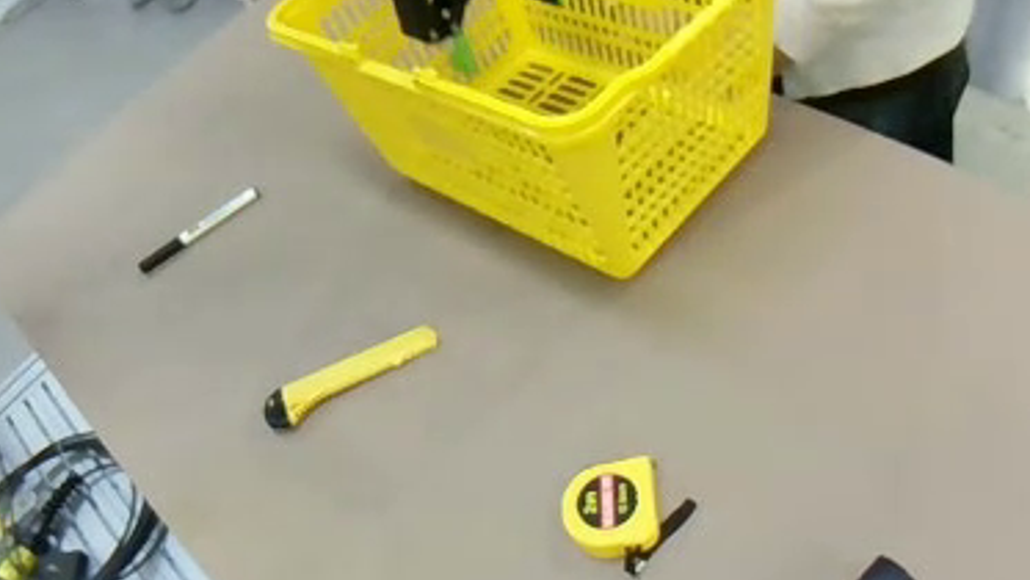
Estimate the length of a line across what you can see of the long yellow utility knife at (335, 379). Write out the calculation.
True span ~ 14.3 cm
Edge pixels: (266, 419), (429, 326)
Span in pixels = sqrt((429 - 266)**2 + (419 - 326)**2) = 188 px
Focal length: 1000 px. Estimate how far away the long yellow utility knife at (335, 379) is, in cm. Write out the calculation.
Depth = focal length * true span / span in pixels = 1000 * 14.3 / 188 = 76.1 cm
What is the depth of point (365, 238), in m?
0.849
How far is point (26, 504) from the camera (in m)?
0.994
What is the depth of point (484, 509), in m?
0.659
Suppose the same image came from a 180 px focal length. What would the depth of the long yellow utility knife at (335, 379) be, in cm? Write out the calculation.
Depth = focal length * true span / span in pixels = 180 * 14.3 / 188 = 13.7 cm
